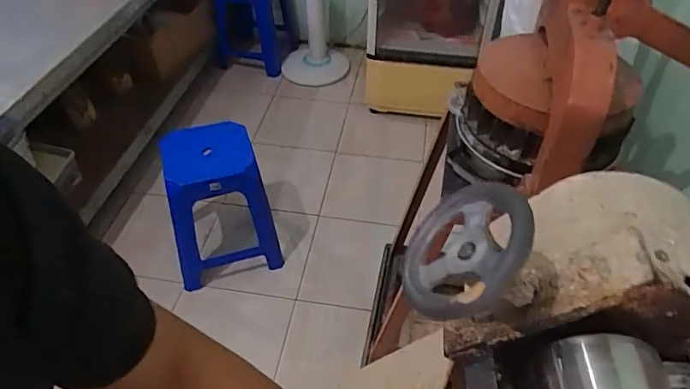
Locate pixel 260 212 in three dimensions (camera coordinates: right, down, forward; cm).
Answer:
(-30.0, 6.6, 176.7)

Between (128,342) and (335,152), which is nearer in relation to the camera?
(128,342)

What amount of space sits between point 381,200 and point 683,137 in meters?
1.097

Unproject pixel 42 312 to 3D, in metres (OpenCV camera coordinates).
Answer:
(-0.171, 0.066, 0.280)

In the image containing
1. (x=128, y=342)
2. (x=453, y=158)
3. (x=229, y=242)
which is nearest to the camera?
(x=128, y=342)

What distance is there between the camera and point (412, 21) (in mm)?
2510

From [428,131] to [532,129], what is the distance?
1.455 meters

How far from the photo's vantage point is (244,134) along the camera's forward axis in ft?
5.479

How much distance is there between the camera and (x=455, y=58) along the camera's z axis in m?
2.364

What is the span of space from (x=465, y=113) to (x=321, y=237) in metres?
1.046

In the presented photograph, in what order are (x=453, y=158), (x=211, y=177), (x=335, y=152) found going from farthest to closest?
(x=335, y=152), (x=211, y=177), (x=453, y=158)

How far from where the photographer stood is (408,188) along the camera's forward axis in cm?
212.8

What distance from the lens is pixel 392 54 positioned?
2.438 m

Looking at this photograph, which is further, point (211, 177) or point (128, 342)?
point (211, 177)

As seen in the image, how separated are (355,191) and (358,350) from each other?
0.764 metres

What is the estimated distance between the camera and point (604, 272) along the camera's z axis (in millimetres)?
391

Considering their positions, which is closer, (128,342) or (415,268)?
(128,342)

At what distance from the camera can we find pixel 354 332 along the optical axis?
1681 millimetres

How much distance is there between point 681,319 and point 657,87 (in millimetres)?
1189

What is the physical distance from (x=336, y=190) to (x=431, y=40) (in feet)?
3.047

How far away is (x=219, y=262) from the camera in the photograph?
5.727 feet

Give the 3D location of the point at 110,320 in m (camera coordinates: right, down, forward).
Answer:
(-0.159, 0.085, 0.336)

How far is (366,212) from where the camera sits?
6.748 ft
